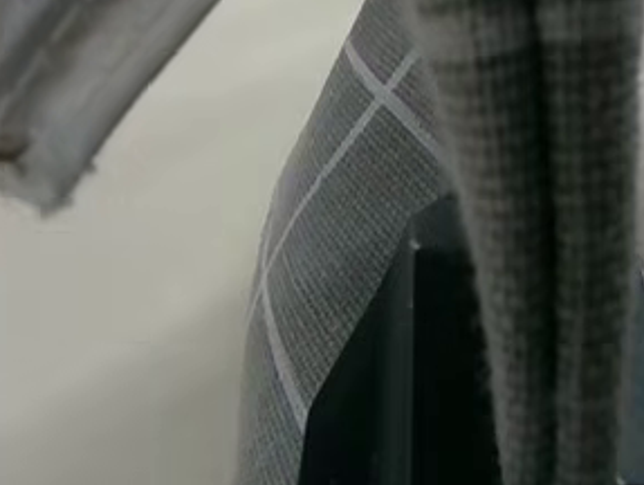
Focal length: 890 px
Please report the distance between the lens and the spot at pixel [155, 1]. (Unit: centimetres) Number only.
7.3
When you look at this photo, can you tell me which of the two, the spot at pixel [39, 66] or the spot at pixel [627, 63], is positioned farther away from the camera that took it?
spot at pixel [39, 66]
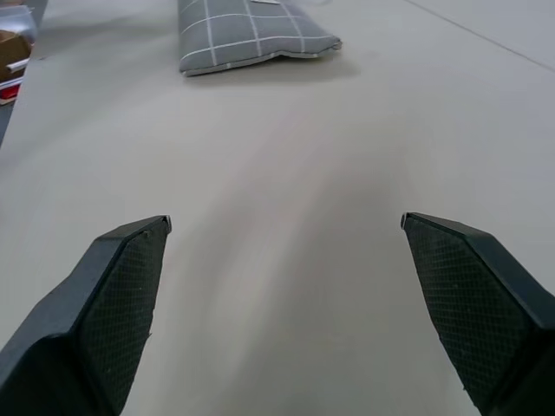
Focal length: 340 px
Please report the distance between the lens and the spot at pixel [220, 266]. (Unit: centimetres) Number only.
14.7
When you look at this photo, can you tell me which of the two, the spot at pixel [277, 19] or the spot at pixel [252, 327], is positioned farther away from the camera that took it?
spot at pixel [277, 19]
